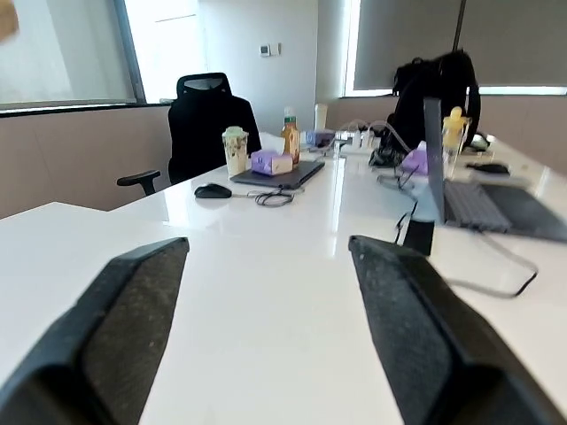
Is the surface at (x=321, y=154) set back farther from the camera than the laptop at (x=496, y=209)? yes
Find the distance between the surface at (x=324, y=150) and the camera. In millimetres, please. 1276
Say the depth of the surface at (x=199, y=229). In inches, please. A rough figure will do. 23
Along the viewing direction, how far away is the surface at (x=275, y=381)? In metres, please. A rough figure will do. 0.27
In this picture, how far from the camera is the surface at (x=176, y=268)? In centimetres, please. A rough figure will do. 9
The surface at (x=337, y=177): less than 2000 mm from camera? yes
